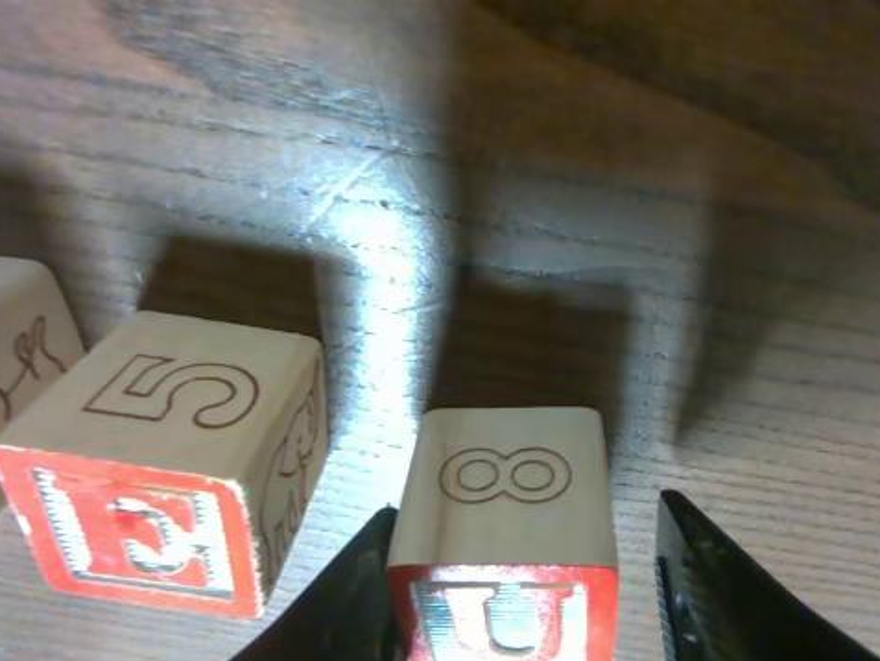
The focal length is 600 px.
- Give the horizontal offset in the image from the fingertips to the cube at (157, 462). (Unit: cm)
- 4.1 cm to the left
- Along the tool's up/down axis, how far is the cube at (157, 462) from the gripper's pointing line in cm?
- 2.8 cm up
